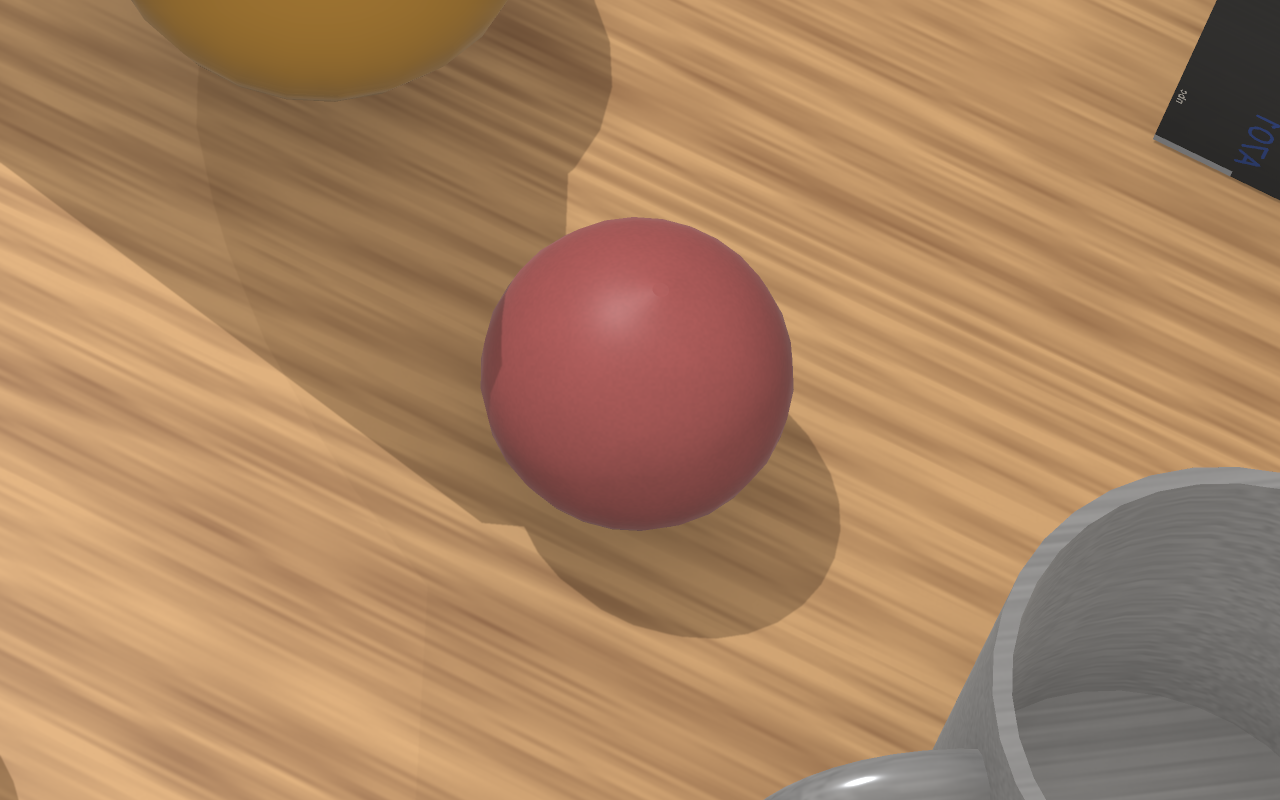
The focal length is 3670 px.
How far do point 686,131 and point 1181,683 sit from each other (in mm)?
142

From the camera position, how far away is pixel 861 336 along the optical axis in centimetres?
66.9

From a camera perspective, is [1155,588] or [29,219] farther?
[29,219]

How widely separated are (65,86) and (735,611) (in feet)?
0.519

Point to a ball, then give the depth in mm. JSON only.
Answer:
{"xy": [637, 374], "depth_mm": 599}

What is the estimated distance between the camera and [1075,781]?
0.623m

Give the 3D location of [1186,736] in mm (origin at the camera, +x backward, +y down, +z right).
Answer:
(-631, 58, 94)

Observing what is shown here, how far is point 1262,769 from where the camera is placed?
2.067ft

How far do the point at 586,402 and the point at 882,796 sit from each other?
0.092m

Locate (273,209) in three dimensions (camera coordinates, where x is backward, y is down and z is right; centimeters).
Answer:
(-66.4, -3.5, -6.6)

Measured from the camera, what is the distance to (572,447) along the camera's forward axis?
0.604 meters

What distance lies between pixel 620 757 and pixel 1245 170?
0.576ft

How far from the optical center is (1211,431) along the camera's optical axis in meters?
0.669

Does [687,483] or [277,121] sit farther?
[277,121]

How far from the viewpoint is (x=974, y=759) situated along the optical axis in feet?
1.809

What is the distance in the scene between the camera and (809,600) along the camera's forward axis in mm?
639

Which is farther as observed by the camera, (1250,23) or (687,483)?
(1250,23)

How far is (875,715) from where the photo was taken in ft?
2.064
